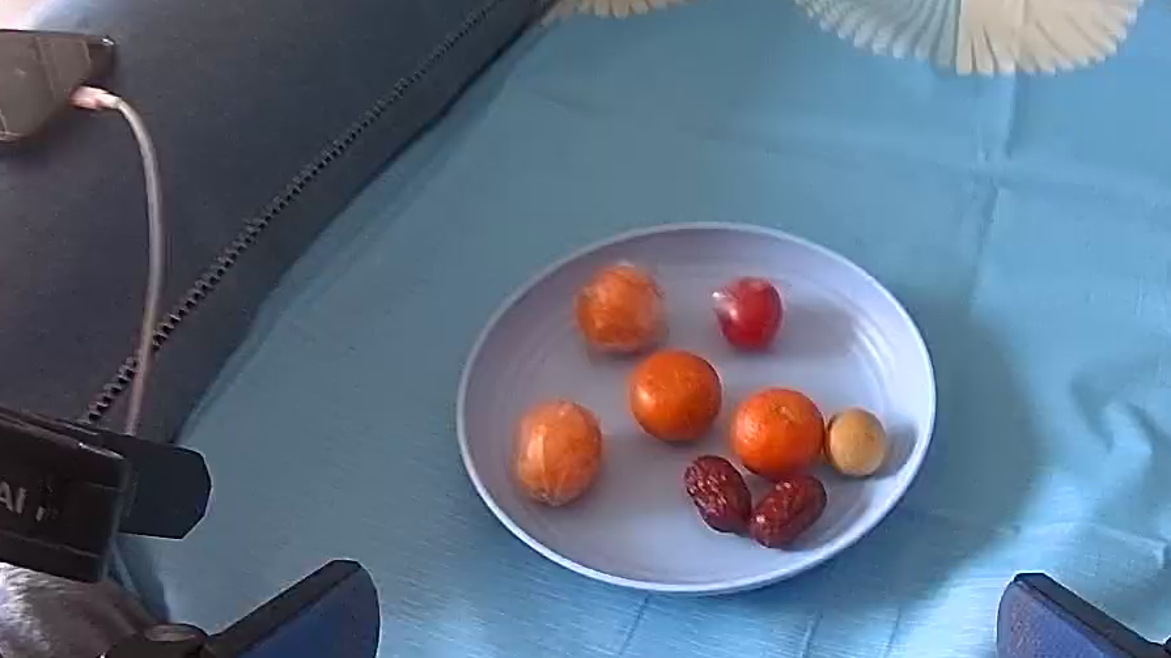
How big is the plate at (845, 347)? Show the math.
Actual size ~ 19.5 cm
Opposite edges: (458, 409), (934, 409)
Size in the image = 934 - 458 = 476 px
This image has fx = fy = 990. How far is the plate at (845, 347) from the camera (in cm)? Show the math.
Distance from the camera = focal length * actual size / size in the image = 990 * 19.5 / 476 = 40.6 cm
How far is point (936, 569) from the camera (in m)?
0.359
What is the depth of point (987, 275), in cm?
46.7
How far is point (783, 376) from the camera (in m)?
0.424
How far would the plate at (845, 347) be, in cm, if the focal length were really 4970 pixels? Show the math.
Distance from the camera = focal length * actual size / size in the image = 4970 * 19.5 / 476 = 203.6 cm
